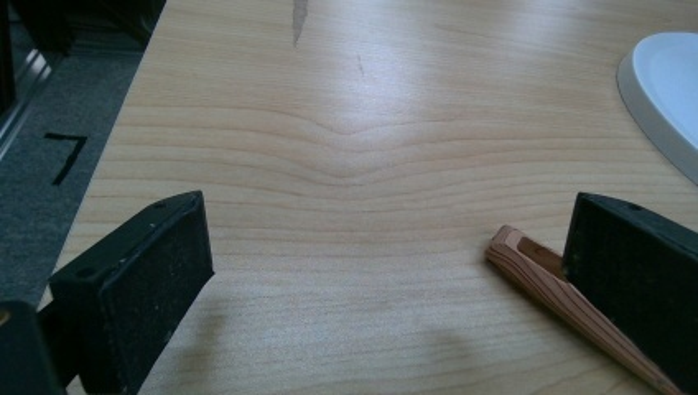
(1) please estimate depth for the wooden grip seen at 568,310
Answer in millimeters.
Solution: approx. 114 mm
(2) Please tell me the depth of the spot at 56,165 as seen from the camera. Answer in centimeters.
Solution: approx. 82.9 cm
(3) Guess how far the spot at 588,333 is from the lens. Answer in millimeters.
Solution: approx. 114 mm
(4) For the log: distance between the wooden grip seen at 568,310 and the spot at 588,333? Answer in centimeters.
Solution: approx. 1.0 cm
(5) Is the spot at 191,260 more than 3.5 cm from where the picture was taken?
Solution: yes
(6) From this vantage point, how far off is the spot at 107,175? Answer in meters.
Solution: approx. 0.127 m
